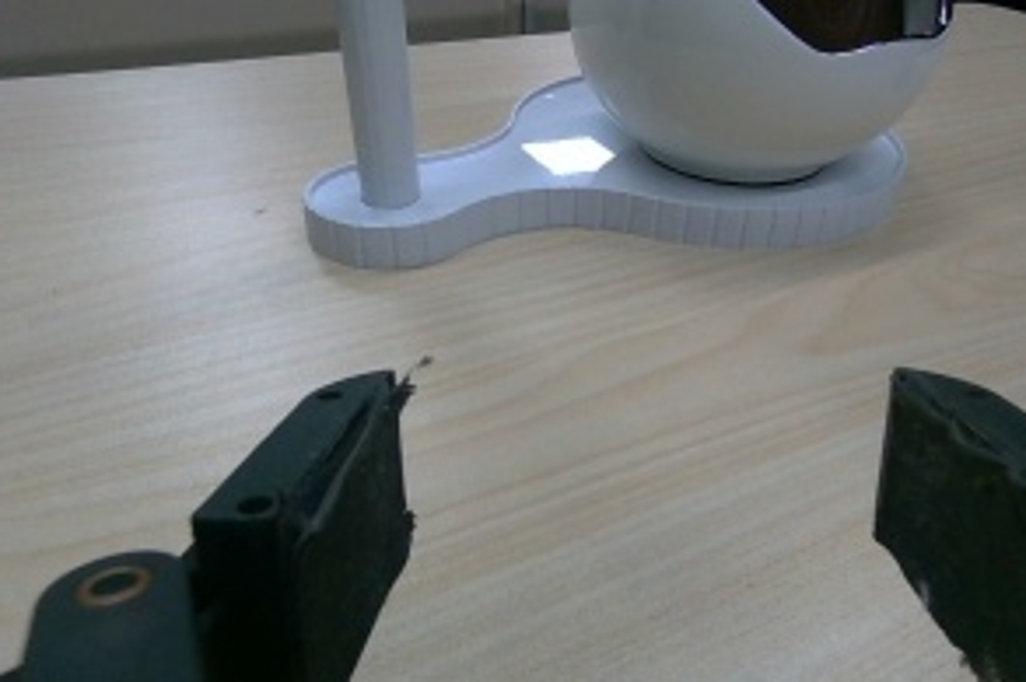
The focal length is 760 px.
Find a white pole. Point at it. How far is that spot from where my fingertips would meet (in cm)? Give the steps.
Where the fingertips would meet: pixel (648, 414), depth ≈ 11.4 cm
White pole: pixel (386, 131), depth ≈ 24.2 cm
Forward = object depth - fingertip depth = 24.2 - 11.4 = 12.8 cm
Right of the fingertips ≈ -7.2 cm
Down from the fingertips ≈ -8.2 cm
Total distance = sqrt(forward^2 + right^2 + down^2) = sqrt(12.8^2 + (-7.2)^2 + (-8.2)^2) = 16.8 cm
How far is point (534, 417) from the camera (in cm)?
19.7
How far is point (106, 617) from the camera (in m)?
0.060
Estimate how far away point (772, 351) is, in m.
0.227
